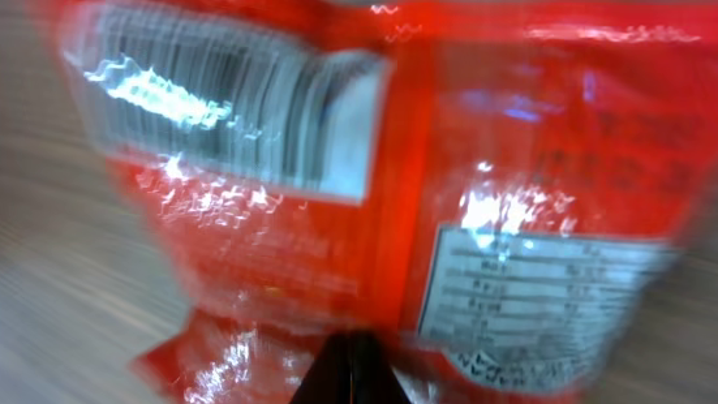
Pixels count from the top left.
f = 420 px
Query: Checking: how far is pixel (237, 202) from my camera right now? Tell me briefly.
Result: The camera is 9.4 cm from pixel (237, 202).
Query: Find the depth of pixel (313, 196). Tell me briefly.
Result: It's roughly 8.8 cm from the lens.
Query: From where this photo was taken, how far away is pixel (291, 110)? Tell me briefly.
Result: 8.4 cm, roughly.
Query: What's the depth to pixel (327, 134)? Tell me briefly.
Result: Roughly 8.3 cm from the viewpoint.
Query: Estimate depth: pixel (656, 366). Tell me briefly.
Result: Somewhere near 9.5 cm.
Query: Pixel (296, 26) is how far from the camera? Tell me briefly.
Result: About 9.1 cm.
